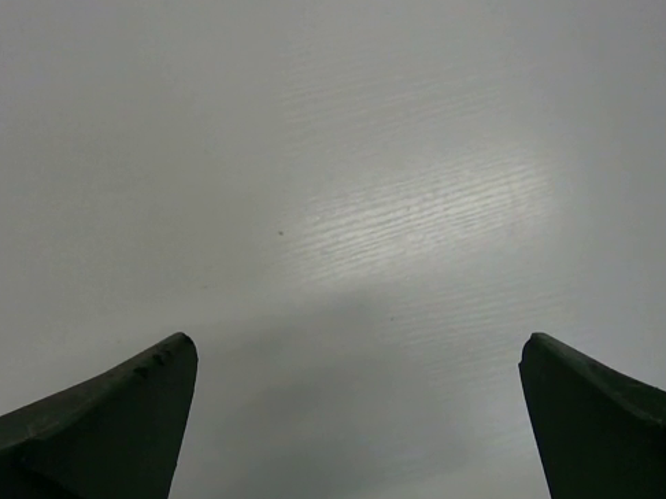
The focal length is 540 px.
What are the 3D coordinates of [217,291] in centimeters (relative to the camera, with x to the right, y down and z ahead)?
(-7.0, 2.5, 33.1)

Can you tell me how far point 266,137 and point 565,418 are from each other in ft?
0.861

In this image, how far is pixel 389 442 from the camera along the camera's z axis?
324 millimetres

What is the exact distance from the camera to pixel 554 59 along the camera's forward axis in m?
0.334

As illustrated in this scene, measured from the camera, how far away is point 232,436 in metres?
0.326

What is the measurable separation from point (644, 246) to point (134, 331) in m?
0.320

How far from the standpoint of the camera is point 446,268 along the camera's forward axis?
0.328m

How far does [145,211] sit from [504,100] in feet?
0.762

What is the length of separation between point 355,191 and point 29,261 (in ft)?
0.664

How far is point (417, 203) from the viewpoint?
0.331m

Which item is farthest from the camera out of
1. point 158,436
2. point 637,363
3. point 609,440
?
point 637,363

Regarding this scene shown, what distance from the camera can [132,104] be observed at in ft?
1.112

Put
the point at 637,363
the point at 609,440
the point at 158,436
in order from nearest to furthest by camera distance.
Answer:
the point at 609,440
the point at 158,436
the point at 637,363

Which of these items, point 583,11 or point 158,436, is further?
point 583,11

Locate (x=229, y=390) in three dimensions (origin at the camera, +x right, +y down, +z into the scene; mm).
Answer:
(-62, 85, 328)

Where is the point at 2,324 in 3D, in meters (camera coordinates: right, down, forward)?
(-0.199, 0.045, 0.333)

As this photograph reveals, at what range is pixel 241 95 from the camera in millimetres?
338

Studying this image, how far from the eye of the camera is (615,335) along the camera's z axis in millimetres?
323

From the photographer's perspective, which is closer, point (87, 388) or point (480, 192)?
point (87, 388)

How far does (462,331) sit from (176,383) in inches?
8.92

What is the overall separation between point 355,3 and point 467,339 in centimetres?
22.0

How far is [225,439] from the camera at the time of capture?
0.326 meters
